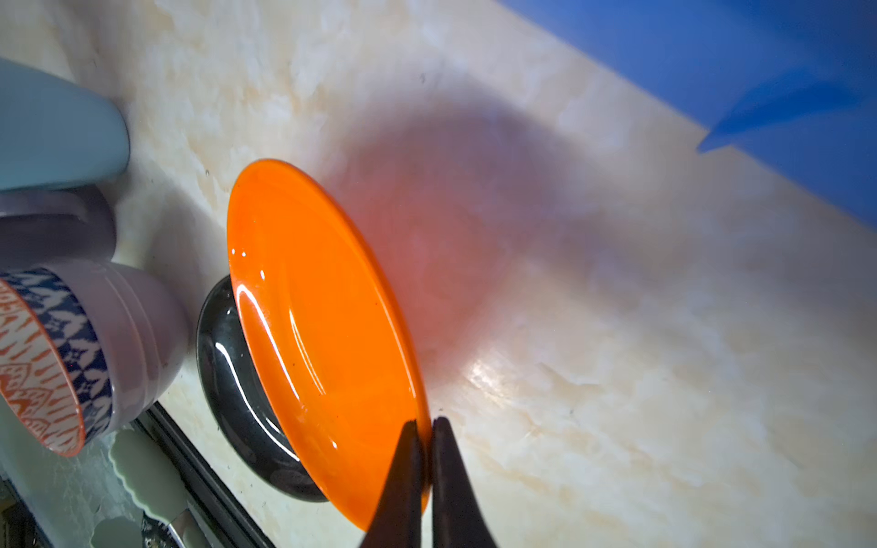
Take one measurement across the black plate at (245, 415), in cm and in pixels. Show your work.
Actual size ≈ 12.6 cm
Edges: (203, 305), (285, 492)
Size in the image = √((285 − 203)² + (492 − 305)²) = 204 px
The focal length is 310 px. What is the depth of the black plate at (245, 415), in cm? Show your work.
Depth = focal length × actual size / size in the image = 310 × 12.6 / 204 = 19.1 cm
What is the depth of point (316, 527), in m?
0.237
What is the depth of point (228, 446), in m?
0.263
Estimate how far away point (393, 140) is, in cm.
15.7
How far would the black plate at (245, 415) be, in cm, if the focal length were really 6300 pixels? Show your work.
Depth = focal length × actual size / size in the image = 6300 × 12.6 / 204 = 389.1 cm
